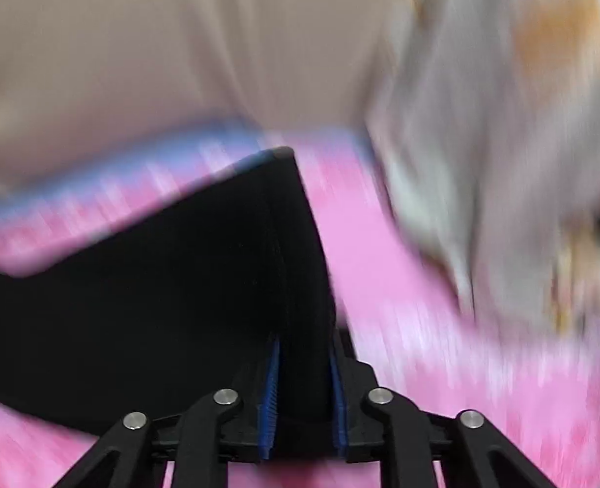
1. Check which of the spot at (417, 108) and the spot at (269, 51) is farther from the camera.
It would be the spot at (269, 51).
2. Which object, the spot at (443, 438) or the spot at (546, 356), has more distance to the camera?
The spot at (546, 356) is further away.
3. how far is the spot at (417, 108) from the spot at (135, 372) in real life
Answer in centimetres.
It's about 32.9 cm.
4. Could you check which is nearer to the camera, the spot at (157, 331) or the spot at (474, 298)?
The spot at (157, 331) is nearer the lens.
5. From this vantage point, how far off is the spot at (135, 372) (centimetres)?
The depth is 15.8 cm.
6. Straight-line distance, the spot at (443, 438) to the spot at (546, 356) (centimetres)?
They're about 29.7 cm apart.
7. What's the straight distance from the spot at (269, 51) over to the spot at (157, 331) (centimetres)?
About 35.0 cm apart.
